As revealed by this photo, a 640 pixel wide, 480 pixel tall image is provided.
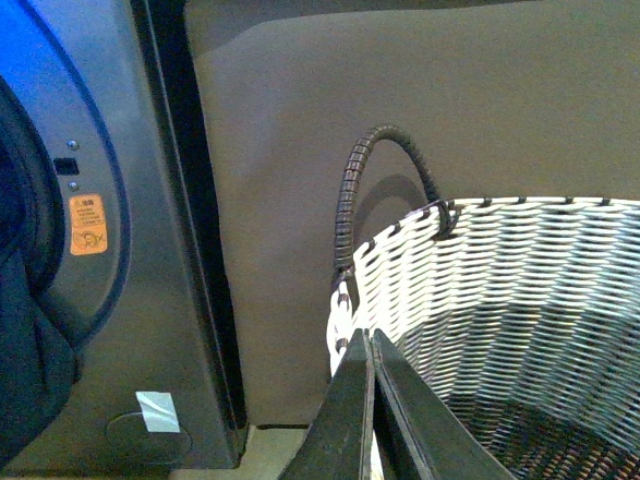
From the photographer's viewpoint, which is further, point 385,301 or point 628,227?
point 628,227

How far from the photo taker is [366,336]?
9.5 centimetres

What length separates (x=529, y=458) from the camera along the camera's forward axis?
0.54 m

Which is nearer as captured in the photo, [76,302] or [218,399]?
[76,302]

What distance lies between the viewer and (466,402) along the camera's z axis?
0.52m

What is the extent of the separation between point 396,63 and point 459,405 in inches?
15.60

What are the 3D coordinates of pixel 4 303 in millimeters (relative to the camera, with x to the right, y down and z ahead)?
(-310, 63, 424)

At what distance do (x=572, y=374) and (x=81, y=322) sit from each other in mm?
550

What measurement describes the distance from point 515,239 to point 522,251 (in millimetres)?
19

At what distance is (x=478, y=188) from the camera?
39.9 cm

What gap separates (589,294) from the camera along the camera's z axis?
1.449ft

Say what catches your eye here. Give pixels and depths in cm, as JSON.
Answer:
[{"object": "orange sticker", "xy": [87, 223], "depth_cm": 41.1}, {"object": "clothes", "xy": [11, 336], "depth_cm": 42.8}, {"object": "dark handle", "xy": [347, 202], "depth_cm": 27.6}, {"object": "wicker basket", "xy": [518, 292], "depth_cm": 44.8}]

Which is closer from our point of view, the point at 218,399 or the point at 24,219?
the point at 24,219

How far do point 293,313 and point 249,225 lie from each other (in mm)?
119

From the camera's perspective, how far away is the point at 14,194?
0.42 meters

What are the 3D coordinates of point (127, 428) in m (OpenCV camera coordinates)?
(-0.251, 0.245, 0.560)

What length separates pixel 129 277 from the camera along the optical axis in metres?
0.44

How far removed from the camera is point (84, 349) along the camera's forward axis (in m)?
0.49
